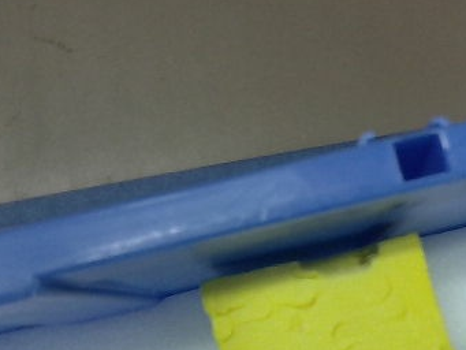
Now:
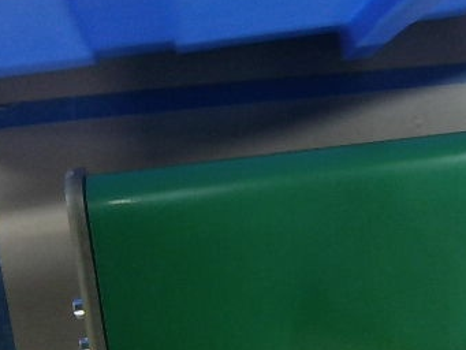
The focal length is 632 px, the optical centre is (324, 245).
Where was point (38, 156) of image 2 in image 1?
out of view
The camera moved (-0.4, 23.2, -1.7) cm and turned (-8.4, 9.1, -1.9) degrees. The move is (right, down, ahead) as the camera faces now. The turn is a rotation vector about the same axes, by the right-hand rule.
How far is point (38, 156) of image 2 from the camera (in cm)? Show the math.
Match in image 1: out of view, so can't triangulate
Estimated depth ≈ 26.4 cm
